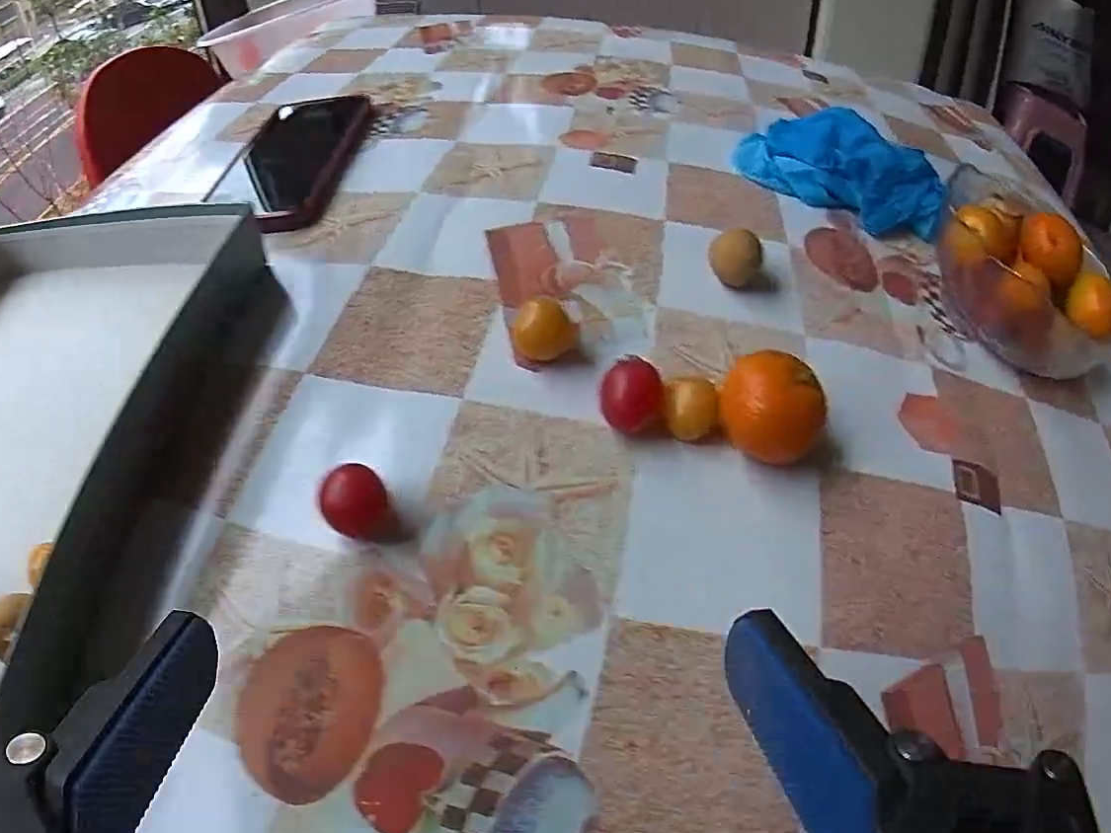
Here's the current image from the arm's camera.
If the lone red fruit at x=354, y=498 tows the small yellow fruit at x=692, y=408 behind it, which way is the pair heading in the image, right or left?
left
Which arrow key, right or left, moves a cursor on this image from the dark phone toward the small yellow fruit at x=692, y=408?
right
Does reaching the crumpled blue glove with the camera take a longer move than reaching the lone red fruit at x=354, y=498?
yes
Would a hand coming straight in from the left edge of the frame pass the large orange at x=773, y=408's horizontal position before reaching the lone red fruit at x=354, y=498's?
no
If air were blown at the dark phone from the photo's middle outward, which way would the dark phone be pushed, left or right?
left
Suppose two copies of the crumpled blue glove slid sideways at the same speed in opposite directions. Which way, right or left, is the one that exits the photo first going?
right
